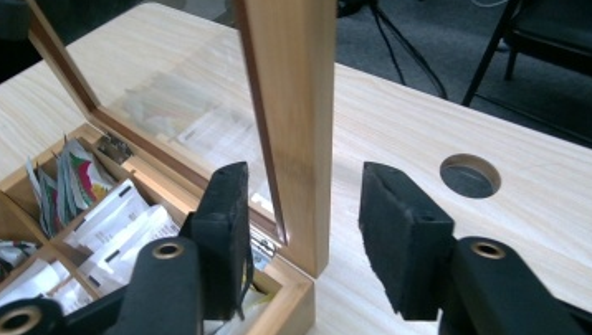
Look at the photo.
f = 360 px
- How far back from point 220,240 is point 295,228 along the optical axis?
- By about 10.1cm.
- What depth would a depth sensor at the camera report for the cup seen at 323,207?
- I can't tell, because I don't see any cup.
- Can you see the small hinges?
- yes
